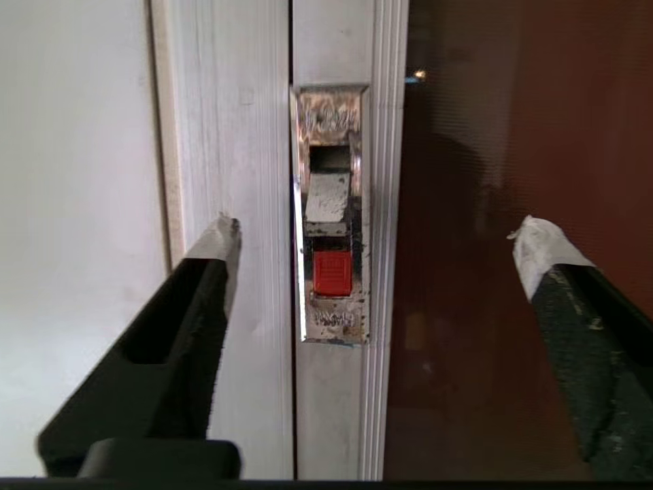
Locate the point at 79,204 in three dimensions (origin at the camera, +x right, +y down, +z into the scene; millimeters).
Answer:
(-195, -32, 352)

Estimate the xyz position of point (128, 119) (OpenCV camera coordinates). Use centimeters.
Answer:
(-14.6, -9.3, 32.9)

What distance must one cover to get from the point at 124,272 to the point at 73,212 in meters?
0.061

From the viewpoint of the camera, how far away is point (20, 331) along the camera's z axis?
0.386 metres

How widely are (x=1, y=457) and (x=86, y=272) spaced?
21.6cm

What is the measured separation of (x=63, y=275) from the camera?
36.9cm

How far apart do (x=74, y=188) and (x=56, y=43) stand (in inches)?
4.14

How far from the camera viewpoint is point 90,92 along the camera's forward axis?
1.076 ft

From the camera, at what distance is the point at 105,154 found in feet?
1.113

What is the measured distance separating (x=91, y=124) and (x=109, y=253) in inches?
3.97

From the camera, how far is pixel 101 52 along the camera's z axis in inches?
12.54

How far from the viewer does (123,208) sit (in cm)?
34.9

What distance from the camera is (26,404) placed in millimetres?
403

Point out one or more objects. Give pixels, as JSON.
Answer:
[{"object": "metal latch", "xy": [332, 210]}]

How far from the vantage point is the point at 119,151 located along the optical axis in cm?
33.7
